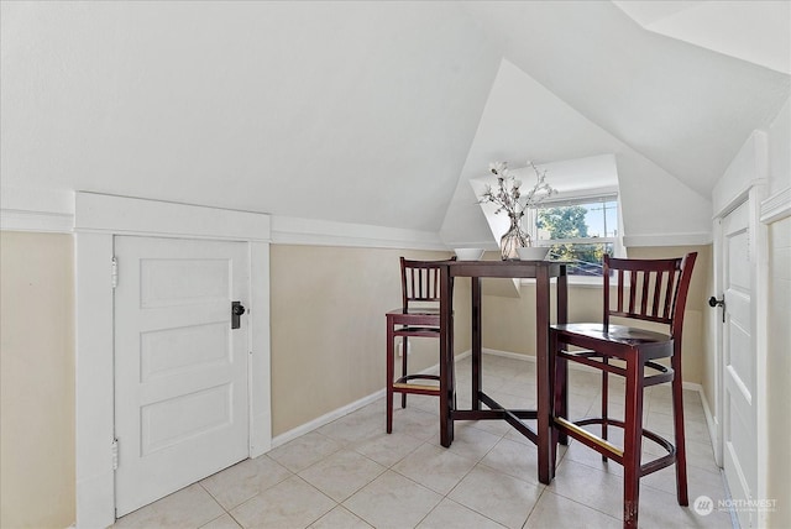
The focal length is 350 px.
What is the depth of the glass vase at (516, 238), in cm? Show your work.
Edge pixels: (514, 217), (514, 258)
True size ≈ 24.6 cm
Apparent size = 258 - 217 = 41 px
Depth = focal length * true size / apparent size = 350 * 24.6 / 41 = 210.0 cm
